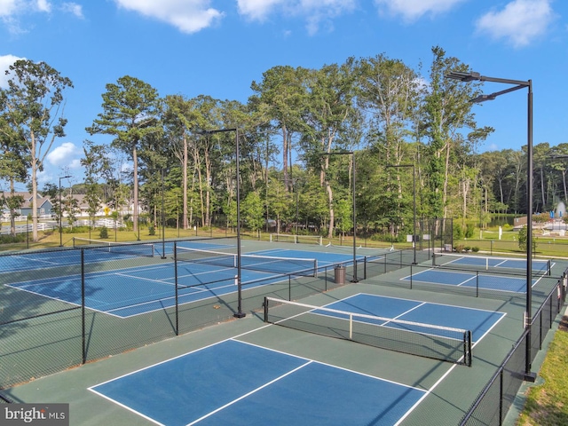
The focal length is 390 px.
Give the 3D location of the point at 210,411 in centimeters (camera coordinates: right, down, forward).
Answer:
(-157, 426, 827)

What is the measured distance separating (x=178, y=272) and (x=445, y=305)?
17.4 metres

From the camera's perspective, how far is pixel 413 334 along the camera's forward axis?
13.4 meters

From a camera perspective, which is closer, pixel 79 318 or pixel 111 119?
pixel 79 318

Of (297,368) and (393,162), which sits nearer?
(297,368)

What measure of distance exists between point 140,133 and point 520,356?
2219 inches

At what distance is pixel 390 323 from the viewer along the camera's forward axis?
14.7 m

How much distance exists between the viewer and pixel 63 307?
17.6m

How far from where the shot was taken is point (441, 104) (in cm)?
4609

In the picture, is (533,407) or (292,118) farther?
(292,118)

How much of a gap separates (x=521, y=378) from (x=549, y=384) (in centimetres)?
71

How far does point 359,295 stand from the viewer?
774 inches

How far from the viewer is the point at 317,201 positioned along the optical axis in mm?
51188

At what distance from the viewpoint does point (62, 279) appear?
24250 mm

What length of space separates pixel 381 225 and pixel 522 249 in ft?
62.6

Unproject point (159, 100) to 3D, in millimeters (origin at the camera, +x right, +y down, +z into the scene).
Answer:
(-19625, -17670, 60625)

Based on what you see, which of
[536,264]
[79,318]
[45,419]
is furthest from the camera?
[536,264]

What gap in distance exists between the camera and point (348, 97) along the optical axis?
52.3 meters

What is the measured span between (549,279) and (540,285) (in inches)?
107

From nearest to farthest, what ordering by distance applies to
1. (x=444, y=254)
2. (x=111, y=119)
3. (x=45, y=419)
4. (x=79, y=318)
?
(x=45, y=419) < (x=79, y=318) < (x=444, y=254) < (x=111, y=119)

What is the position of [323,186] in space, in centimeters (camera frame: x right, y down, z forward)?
(549, -364, 5353)

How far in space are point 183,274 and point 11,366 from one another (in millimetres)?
14865

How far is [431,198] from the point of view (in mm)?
43750
